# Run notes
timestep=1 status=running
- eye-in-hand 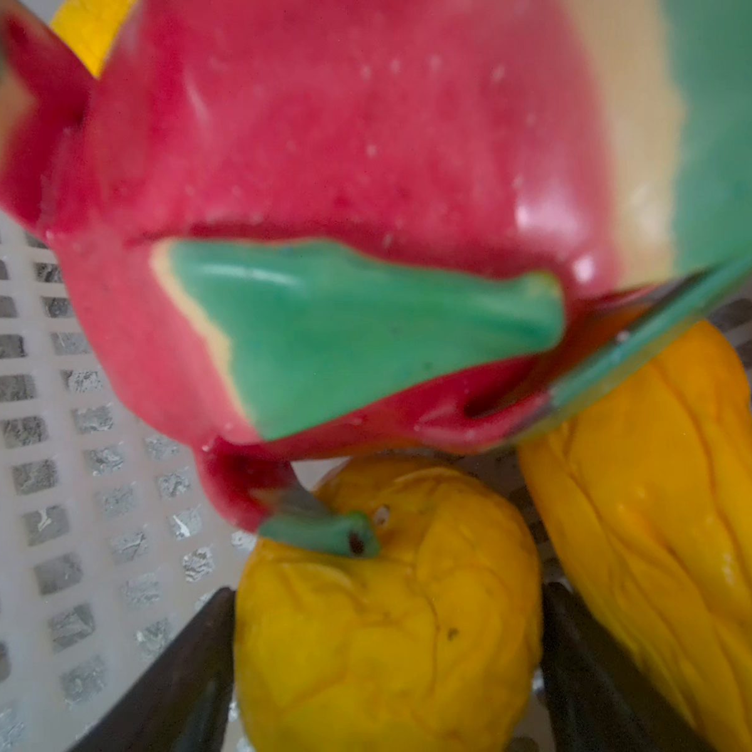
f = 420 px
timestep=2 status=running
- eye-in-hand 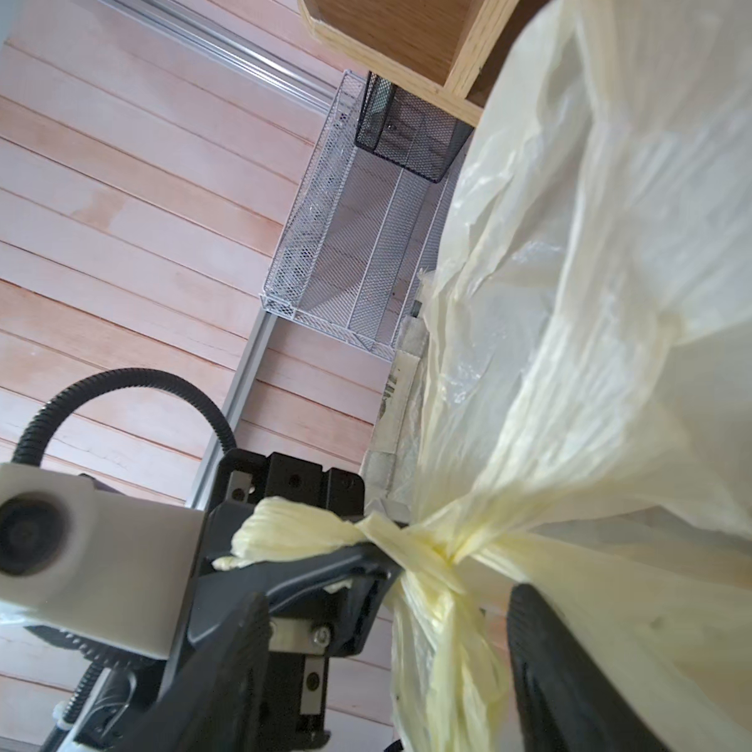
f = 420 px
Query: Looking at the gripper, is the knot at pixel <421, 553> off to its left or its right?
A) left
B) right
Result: B) right
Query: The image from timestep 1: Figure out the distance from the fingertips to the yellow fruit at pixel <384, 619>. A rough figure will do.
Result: 27 millimetres
